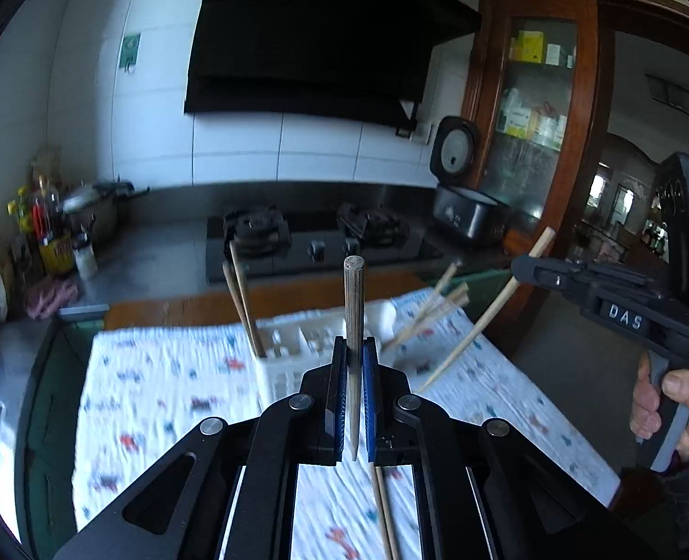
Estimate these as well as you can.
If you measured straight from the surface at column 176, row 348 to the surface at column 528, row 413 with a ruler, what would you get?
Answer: 0.63 m
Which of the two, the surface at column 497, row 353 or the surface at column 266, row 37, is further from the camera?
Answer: The surface at column 266, row 37
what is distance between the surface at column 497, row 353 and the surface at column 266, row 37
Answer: 1.10 m
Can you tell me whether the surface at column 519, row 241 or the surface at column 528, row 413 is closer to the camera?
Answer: The surface at column 528, row 413
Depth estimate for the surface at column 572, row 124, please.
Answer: 0.69 m
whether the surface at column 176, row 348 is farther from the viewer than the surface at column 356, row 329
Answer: Yes
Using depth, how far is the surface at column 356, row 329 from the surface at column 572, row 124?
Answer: 1.18 m
